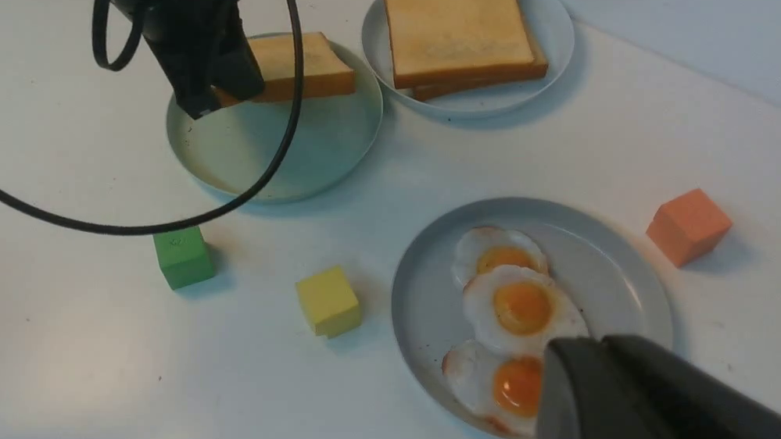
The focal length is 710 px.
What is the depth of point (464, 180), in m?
0.57
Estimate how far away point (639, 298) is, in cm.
49.7
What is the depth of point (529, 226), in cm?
53.8
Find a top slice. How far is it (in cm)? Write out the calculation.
Location: (454, 18)
Edges: (390, 36), (522, 20)
Size in the image = sqrt((522 - 390)^2 + (36 - 20)^2) = 133 px
True size: about 11.4 cm
Distance = focal length * true size / size in the image = 710 * 11.4 / 133 = 60.9 cm
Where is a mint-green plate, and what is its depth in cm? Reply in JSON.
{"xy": [225, 143], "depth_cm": 60.7}
